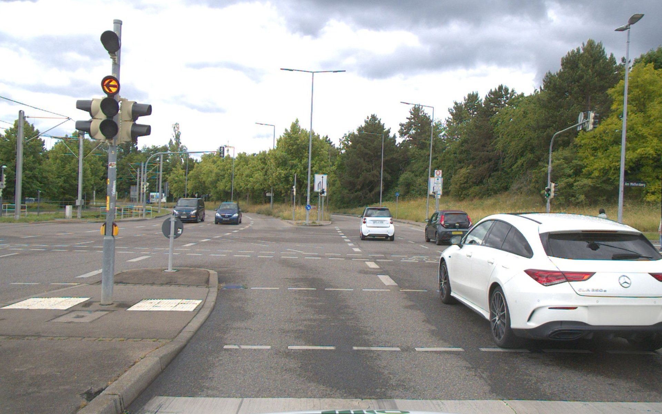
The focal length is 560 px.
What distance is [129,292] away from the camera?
9.05 meters

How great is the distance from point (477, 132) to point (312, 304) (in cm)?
6574

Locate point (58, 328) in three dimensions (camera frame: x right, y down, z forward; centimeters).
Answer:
(-323, 139, 648)

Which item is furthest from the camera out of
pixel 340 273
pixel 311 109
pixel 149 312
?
pixel 311 109

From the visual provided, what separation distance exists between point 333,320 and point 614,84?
53.4m

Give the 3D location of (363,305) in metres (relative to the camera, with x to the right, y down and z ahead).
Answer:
(0.42, 1.49, 8.60)

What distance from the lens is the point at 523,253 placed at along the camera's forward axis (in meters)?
5.99

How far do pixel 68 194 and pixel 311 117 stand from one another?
5067 centimetres

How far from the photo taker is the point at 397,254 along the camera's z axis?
59.3 feet

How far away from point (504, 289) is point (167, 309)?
452cm

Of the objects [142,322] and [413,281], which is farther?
[413,281]

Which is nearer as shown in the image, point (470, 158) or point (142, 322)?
point (142, 322)

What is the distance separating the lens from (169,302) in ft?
27.2

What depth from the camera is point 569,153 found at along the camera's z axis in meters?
49.0

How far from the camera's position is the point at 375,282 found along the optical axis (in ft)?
36.7

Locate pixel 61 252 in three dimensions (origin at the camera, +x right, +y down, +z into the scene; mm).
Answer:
(-8225, 1379, 16663)

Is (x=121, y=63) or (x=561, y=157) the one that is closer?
(x=121, y=63)

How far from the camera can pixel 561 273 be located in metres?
5.19

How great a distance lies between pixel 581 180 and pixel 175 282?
147 feet

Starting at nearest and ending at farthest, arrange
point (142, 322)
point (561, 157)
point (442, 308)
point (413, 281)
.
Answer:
point (142, 322) → point (442, 308) → point (413, 281) → point (561, 157)

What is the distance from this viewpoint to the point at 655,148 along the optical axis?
1768 inches

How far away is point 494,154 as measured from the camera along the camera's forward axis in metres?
68.9

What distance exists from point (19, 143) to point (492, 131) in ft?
195
